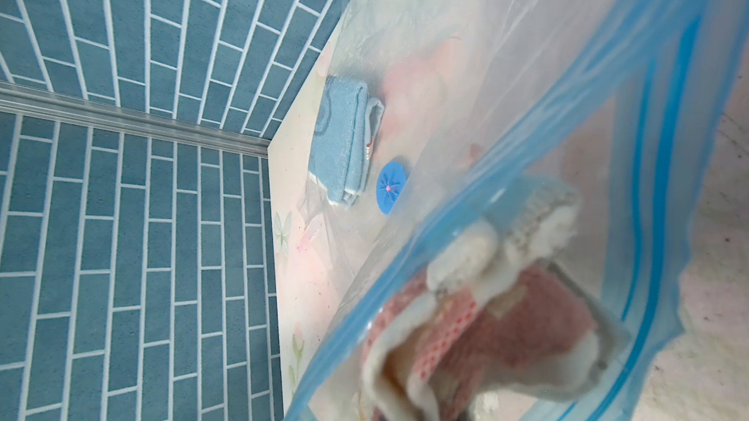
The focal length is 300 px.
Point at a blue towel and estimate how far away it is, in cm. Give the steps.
Location: (349, 110)
Edge pixels: (329, 202), (357, 80)
Span in pixels = sqrt((357 - 329)**2 + (202 - 80)**2) = 125 px
Physical span ~ 15.7 cm
Distance = focal length * physical span / span in pixels = 300 * 15.7 / 125 = 37.7 cm
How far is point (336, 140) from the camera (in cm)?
39.8
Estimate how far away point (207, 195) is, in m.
0.63
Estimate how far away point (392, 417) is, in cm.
7.6
